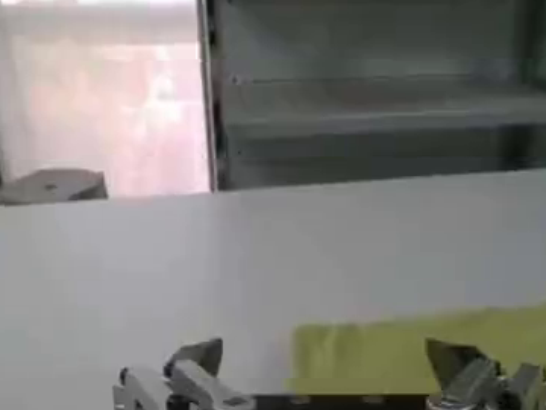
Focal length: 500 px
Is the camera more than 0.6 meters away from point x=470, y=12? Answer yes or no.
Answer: Yes.
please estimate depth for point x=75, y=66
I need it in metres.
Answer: 1.52 meters.
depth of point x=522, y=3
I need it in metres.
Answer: 1.40 meters.
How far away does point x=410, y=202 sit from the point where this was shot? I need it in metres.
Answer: 0.51 meters.
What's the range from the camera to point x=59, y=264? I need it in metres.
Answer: 0.40 meters.
